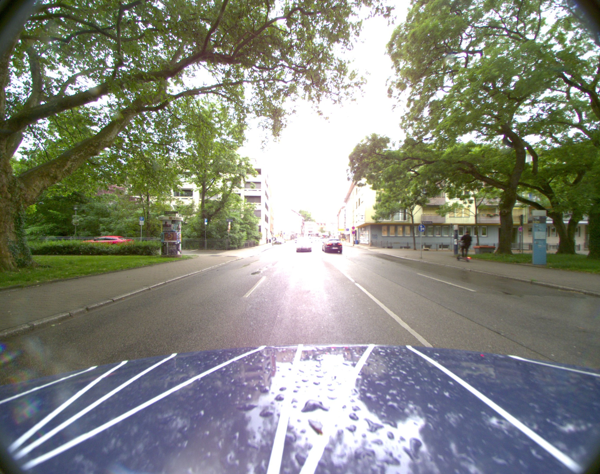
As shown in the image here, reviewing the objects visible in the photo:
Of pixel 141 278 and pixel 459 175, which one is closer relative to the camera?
pixel 141 278

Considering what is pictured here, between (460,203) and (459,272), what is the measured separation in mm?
25418

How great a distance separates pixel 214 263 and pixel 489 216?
1610 inches

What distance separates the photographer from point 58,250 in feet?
52.1

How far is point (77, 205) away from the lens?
918 inches

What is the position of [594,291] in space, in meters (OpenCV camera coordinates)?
(8.88, 1.59, 6.38)

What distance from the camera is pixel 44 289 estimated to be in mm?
6321

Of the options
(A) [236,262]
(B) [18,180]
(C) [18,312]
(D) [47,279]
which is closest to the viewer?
(C) [18,312]

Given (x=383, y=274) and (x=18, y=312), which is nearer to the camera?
(x=18, y=312)

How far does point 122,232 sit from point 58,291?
82.0 ft

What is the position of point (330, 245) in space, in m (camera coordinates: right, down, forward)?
(2.73, 0.62, 19.68)

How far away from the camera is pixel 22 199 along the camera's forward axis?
287 inches

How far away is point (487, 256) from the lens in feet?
46.9

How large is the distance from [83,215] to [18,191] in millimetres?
24936

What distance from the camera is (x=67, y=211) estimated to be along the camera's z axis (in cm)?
2505

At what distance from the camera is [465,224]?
1378 inches

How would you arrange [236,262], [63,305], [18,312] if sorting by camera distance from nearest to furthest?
[18,312], [63,305], [236,262]

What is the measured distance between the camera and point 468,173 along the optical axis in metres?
15.2

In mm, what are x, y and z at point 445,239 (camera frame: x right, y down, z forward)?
(23946, 77, 34870)

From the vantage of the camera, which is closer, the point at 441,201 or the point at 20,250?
the point at 20,250

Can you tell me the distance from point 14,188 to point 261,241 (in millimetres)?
35981

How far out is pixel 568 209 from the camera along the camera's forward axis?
10.9m

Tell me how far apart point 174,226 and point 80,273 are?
251 inches
